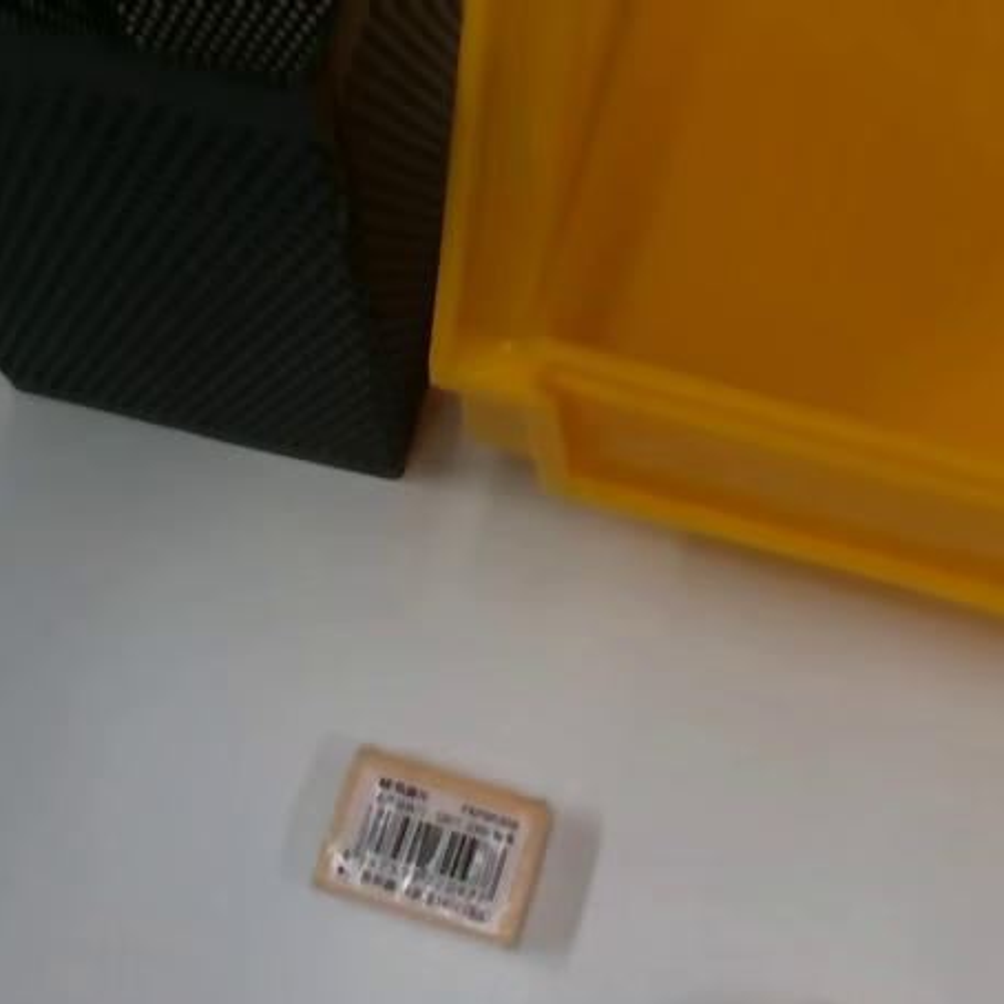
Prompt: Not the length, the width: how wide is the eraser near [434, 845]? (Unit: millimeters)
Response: 22 mm.

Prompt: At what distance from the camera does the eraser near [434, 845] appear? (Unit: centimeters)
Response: 20.3 cm.

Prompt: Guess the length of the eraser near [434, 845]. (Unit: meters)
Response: 0.032 m.

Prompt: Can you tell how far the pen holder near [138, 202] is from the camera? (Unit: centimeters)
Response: 16.3 cm.

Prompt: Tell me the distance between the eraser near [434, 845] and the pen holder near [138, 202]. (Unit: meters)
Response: 0.102 m.

